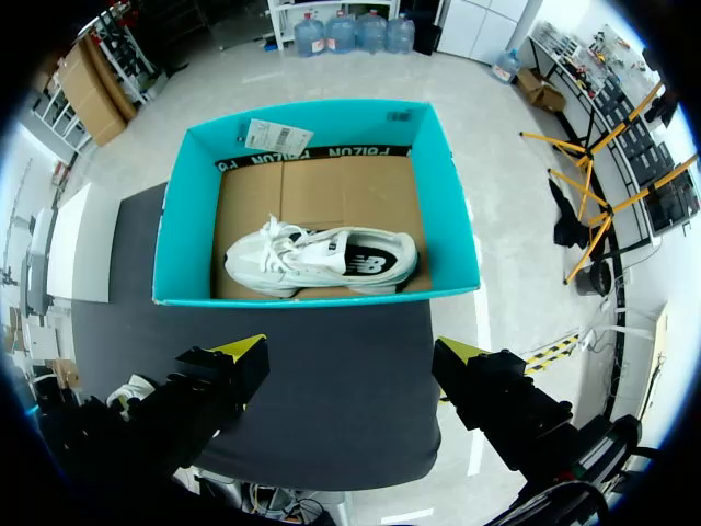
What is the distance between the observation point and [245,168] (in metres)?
0.418

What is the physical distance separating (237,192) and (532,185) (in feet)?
6.242

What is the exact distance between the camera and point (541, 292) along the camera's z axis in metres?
1.159

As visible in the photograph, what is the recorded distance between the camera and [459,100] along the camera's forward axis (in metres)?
1.495

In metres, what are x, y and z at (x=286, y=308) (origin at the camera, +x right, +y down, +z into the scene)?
(-0.111, 0.083, 0.371)

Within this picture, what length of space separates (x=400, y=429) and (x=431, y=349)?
0.161 metres

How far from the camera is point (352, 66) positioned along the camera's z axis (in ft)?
5.139

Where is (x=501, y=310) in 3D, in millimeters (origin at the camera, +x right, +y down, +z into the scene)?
(871, 306, 1139)

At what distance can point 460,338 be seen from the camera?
110.7cm

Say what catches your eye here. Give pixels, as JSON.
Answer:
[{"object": "shoebox", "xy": [319, 294]}]

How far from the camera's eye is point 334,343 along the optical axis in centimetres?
36.0

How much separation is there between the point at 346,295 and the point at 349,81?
188.9 centimetres

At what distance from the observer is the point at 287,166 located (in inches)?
16.57

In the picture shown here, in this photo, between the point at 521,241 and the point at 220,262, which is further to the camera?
the point at 521,241

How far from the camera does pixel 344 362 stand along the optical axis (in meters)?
0.354

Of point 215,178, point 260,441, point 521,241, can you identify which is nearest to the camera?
point 260,441

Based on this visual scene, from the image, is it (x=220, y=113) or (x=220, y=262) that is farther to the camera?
(x=220, y=113)

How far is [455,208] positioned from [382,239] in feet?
0.352
